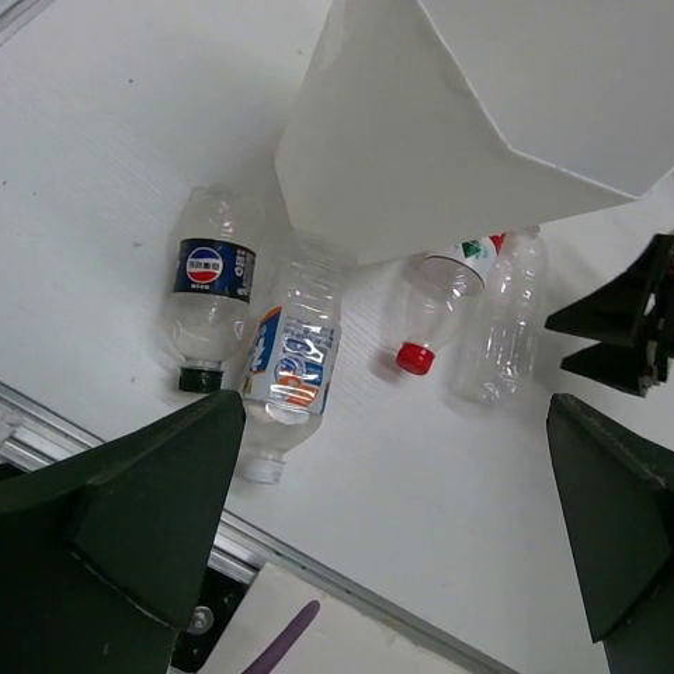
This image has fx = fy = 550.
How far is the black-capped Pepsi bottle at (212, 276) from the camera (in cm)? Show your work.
Real size ~ 15.6 cm
Edge pixels: (194, 392), (226, 187)
Size in the image = sqrt((226 - 194)**2 + (392 - 187)**2) = 207 px
Depth = focal length * real size / size in the image = 550 * 15.6 / 207 = 41.4 cm
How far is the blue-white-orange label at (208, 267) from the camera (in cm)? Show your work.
Real size ~ 5.2 cm
Edge pixels: (178, 263), (252, 273)
Size in the image = sqrt((252 - 178)**2 + (273 - 263)**2) = 75 px
Depth = focal length * real size / size in the image = 550 * 5.2 / 75 = 38.1 cm
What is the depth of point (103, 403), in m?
0.404
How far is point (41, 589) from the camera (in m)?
0.070
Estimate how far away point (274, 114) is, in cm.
49.3
